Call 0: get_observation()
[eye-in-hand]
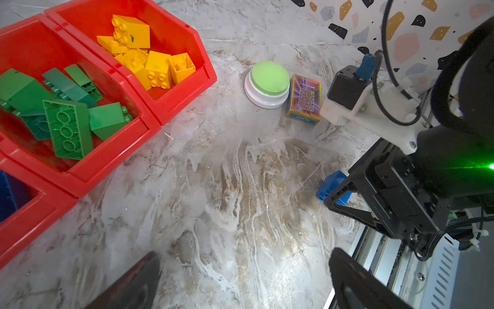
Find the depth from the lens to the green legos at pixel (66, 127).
20.6 cm

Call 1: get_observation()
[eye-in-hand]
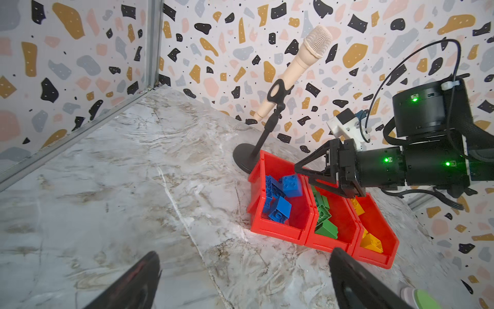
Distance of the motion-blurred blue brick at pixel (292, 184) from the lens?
41.0 cm

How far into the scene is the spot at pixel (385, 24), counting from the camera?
46.7 cm

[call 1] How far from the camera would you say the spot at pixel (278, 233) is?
34.5 cm

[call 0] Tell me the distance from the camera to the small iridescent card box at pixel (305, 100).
32.0 cm

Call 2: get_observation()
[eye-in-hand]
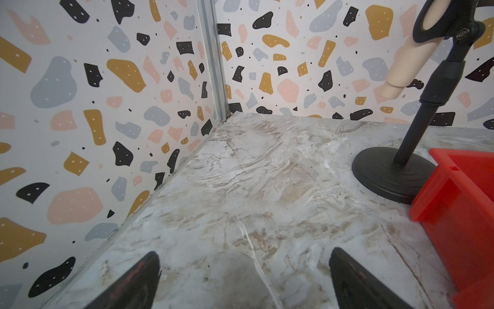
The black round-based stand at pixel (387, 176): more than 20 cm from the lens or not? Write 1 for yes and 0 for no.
1

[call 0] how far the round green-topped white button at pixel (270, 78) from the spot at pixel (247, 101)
5.4 cm

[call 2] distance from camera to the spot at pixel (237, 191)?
28.4 cm

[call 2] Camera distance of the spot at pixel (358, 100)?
42.1 cm

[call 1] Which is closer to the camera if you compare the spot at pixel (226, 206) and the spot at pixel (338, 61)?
The spot at pixel (226, 206)

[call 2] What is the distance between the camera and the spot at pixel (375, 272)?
17.8 cm

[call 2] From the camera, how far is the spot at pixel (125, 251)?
22.3 cm

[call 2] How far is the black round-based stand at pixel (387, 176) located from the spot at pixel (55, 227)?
47.0 cm

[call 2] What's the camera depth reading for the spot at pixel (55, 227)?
23.1 cm

